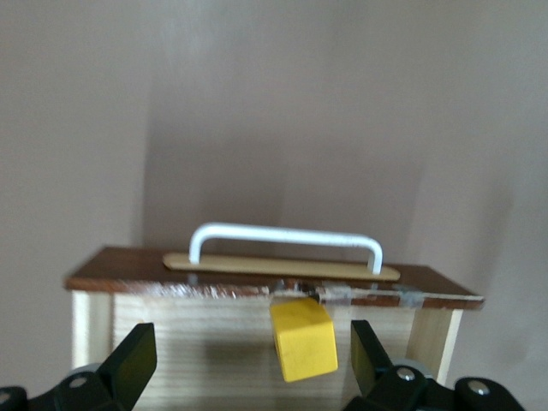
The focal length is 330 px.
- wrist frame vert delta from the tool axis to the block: Down by 5.6cm
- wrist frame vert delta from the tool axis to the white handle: Up by 2.4cm
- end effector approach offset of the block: 9.0cm
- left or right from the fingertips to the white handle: Right
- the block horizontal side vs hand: Right
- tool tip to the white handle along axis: 10.8cm
